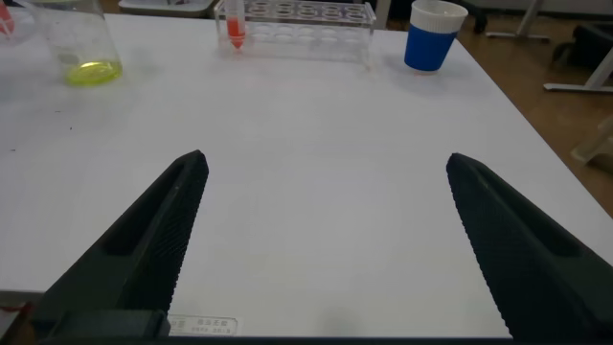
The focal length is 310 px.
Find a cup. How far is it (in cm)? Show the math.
Pixel: (437, 15)
Edge pixels: (409, 32), (453, 39)
Span in the image = √((453 − 409)² + (39 − 32)²) = 45 px
Real span ≈ 6.4 cm
Depth = focal length × real span ÷ span in the image = 310 × 6.4 ÷ 45 = 44.1 cm
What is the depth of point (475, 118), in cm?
41.2
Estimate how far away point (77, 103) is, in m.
0.390
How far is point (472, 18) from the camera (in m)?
3.029
